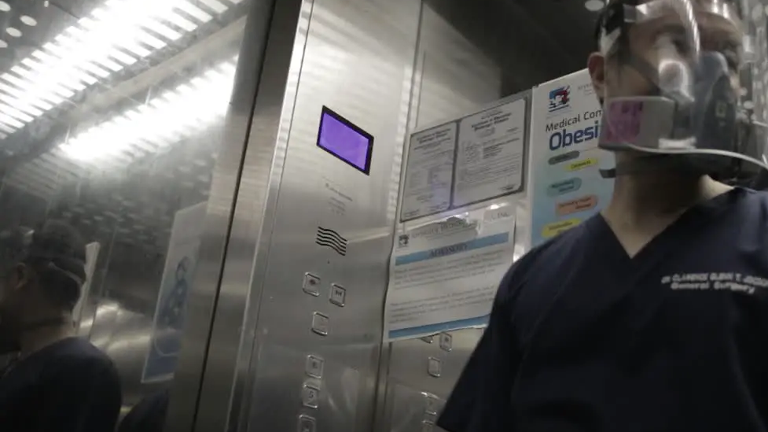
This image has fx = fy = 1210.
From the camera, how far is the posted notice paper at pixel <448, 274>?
224.7 cm
